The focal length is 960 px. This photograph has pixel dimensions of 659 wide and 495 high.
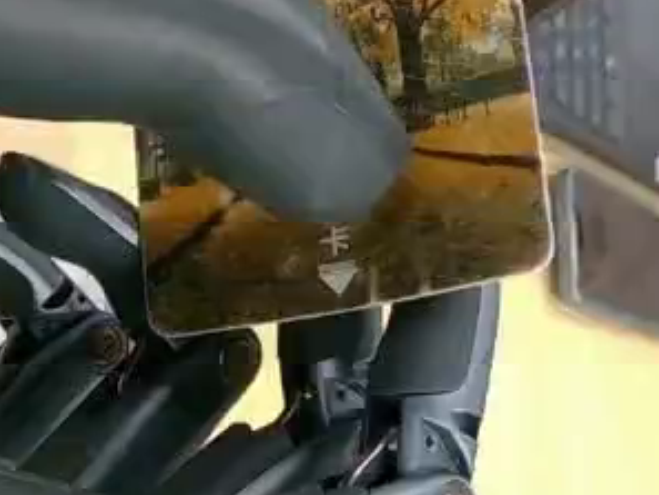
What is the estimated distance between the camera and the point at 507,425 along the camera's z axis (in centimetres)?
46.9

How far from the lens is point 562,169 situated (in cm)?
54.0

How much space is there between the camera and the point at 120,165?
1.094 feet

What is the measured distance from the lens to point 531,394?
49.0 centimetres

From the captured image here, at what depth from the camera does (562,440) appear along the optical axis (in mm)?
504

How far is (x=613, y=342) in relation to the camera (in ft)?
1.854

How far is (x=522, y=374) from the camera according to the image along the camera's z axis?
489 mm
